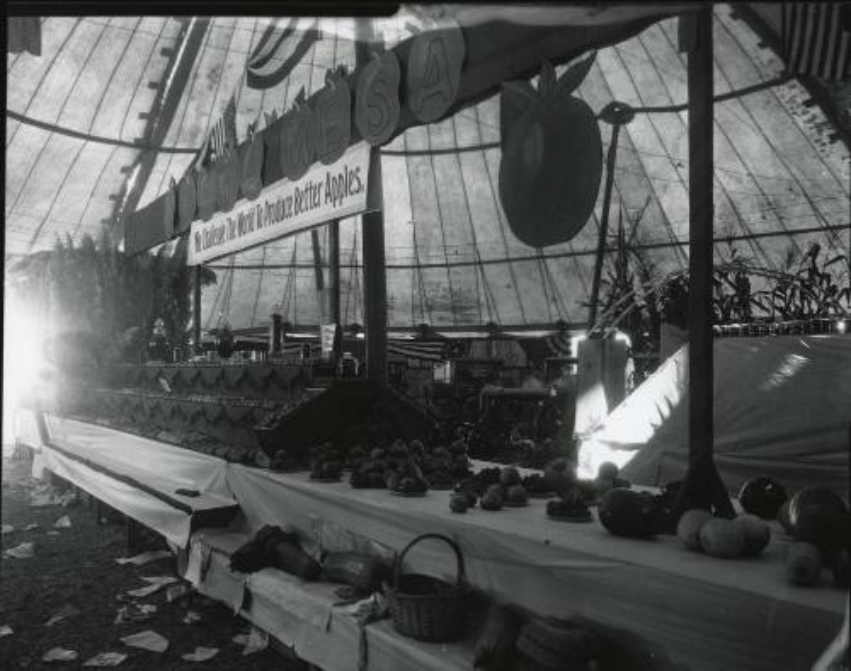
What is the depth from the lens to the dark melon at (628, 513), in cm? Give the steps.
Edges: (597, 512), (659, 512)
True size across the line of sight ≈ 18.8 cm
Size in the image = 659 - 597 = 62 px
Focal length ≈ 680 px
Distance = focal length · true size / size in the image = 680 · 18.8 / 62 = 206.2 cm
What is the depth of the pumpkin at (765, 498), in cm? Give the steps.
Edges: (737, 497), (787, 497)
True size across the line of sight ≈ 17.5 cm
Size in the image = 787 - 737 = 50 px
Distance = focal length · true size / size in the image = 680 · 17.5 / 50 = 238.0 cm
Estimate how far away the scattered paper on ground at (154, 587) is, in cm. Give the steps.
Edges: (130, 596), (171, 576)
True size across the line of sight ≈ 27.9 cm
Size in the image = √((171 - 130)² + (596 - 576)²) = 46 px
Distance = focal length · true size / size in the image = 680 · 27.9 / 46 = 412.4 cm
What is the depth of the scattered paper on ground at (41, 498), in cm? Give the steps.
Edges: (30, 500), (56, 500)
True size across the line of sight ≈ 25.9 cm
Size in the image = 56 - 30 = 26 px
Distance = focal length · true size / size in the image = 680 · 25.9 / 26 = 677.4 cm
